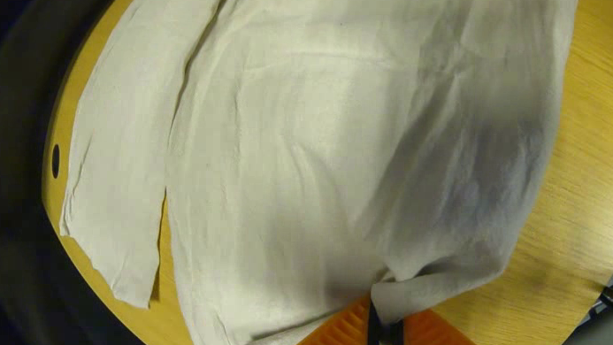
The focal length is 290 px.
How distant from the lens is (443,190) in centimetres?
12.0

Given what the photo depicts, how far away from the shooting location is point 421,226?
0.12 meters

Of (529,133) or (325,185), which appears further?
(325,185)

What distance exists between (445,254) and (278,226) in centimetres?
9.4

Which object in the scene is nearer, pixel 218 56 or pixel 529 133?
pixel 529 133

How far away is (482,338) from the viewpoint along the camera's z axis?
0.398 ft

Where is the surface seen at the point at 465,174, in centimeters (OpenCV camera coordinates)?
(7.3, 0.1, 11.6)

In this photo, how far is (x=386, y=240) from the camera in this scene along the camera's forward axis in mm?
134

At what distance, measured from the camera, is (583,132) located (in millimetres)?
96

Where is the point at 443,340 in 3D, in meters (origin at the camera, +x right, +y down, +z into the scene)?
(0.048, 0.075, 0.082)

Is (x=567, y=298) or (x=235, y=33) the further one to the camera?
(x=235, y=33)

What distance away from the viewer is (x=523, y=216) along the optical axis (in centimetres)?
10.7

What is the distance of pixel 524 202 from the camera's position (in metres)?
0.10

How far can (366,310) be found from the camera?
0.12 m

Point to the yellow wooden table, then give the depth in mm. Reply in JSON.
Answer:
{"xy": [602, 151], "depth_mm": 90}

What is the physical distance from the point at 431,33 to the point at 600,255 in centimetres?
18.0

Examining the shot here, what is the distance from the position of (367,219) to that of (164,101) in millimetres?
181

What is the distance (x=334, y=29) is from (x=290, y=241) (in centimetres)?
13.9
